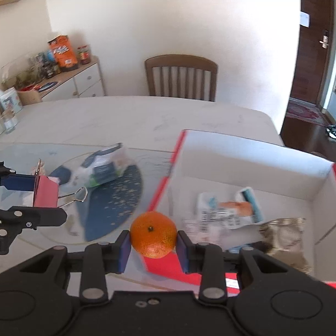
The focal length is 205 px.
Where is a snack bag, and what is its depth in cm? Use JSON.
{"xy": [104, 167], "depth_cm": 38.6}
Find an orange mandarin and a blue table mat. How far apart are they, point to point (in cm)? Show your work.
Orange mandarin: pixel (153, 235), depth ≈ 13.3 cm
Blue table mat: pixel (115, 208), depth ≈ 36.9 cm
Gap across the image ≈ 7.1 cm
Depth gap = 36.9 - 13.3 = 23.6 cm
Straight-line distance = sqrt(gap across the image^2 + depth gap^2) = sqrt(7.1^2 + 23.6^2) = 24.6 cm
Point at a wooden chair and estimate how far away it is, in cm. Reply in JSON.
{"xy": [181, 78], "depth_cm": 114.2}
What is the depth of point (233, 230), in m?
0.311
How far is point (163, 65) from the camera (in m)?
1.079
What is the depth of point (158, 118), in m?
0.568
